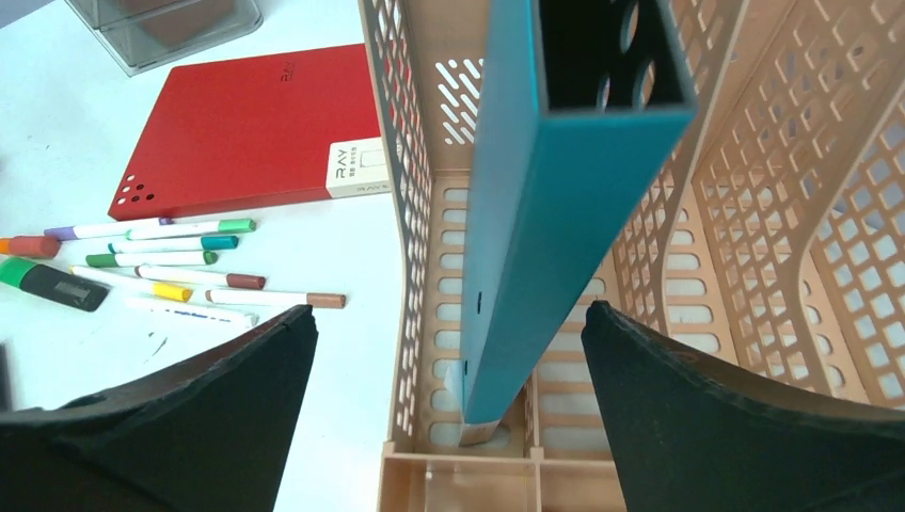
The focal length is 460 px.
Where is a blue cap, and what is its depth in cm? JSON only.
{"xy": [211, 242], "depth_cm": 42.2}
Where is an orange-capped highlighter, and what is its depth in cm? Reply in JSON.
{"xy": [38, 248], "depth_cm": 42.7}
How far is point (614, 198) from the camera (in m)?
0.085
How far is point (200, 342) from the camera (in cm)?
38.5
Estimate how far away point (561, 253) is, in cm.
10.3
